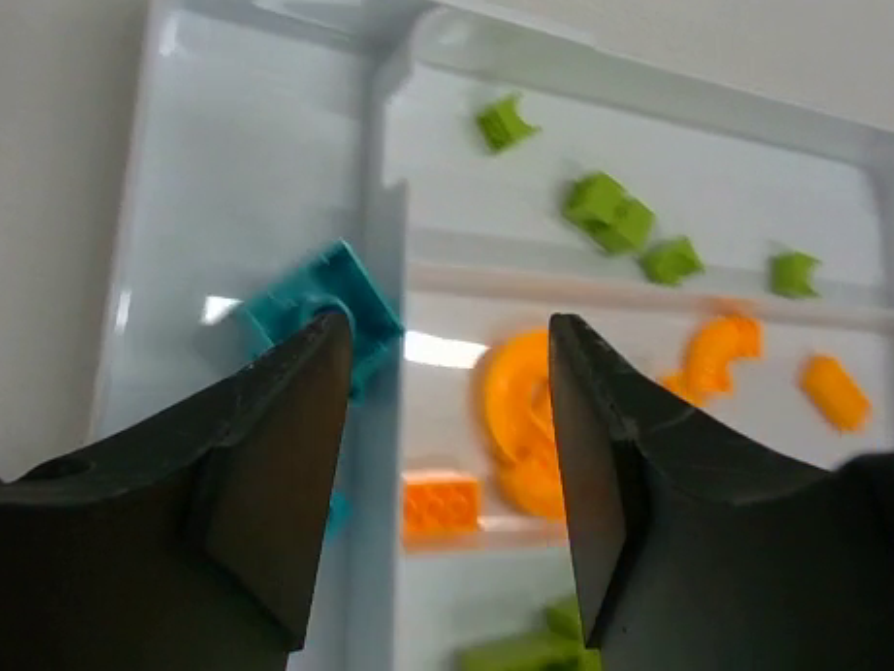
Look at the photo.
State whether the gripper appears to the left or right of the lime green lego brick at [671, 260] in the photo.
left
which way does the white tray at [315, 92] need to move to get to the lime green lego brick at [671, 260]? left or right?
right
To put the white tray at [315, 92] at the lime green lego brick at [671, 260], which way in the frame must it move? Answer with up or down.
down
